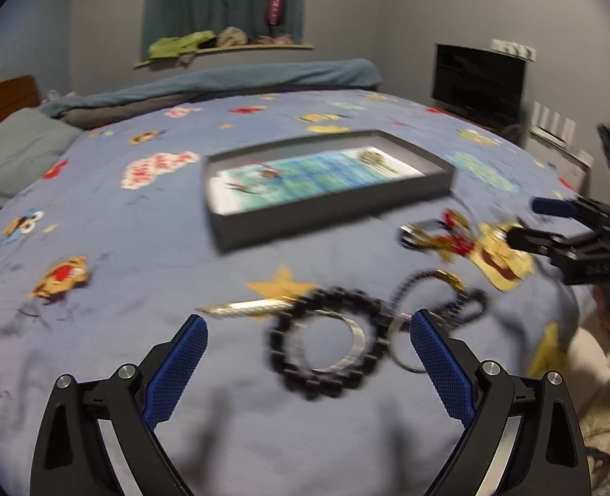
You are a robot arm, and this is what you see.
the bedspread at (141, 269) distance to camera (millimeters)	207
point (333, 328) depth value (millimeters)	178
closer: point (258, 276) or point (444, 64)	point (258, 276)
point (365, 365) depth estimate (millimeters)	157
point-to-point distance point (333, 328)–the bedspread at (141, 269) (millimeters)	179
